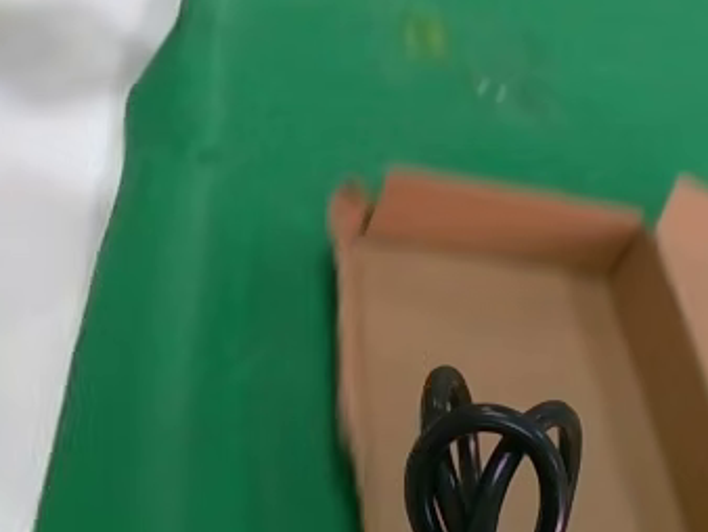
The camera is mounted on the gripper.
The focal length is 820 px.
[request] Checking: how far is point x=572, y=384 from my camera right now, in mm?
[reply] 480
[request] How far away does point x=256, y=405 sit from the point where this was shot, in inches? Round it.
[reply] 16
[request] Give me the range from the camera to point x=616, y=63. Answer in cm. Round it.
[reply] 73
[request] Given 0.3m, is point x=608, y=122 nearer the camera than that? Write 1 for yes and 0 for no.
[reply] 0
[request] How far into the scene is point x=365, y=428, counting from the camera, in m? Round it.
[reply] 0.42
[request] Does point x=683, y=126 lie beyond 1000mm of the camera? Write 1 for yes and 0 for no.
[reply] 0
